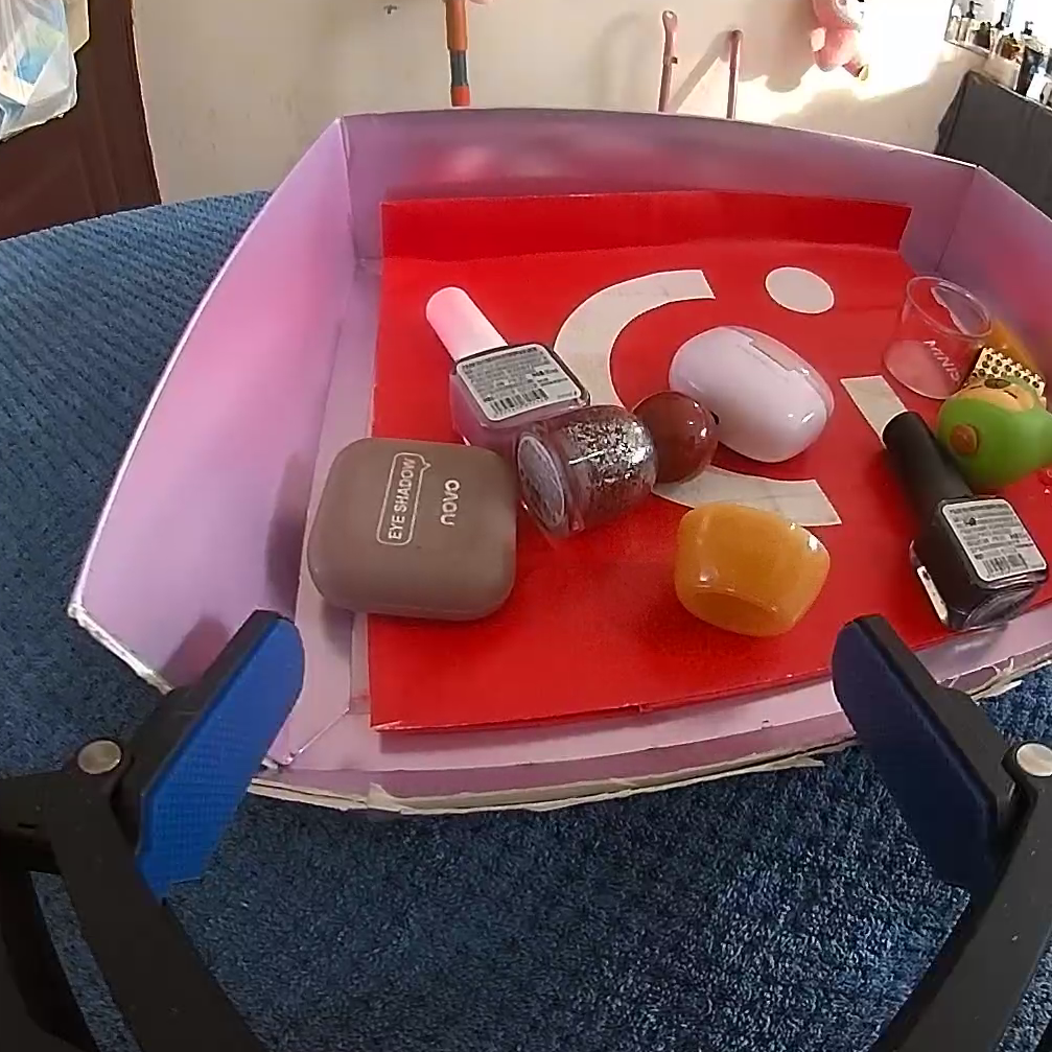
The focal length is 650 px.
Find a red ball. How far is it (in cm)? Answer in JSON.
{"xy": [677, 436], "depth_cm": 17.6}
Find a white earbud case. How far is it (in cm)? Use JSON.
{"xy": [753, 392], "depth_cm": 18.7}
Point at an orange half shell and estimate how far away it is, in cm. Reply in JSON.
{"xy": [750, 569], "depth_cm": 13.4}
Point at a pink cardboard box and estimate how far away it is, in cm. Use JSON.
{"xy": [226, 355], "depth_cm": 13.1}
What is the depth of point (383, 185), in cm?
24.8
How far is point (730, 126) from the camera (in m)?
0.250
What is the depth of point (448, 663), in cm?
14.0
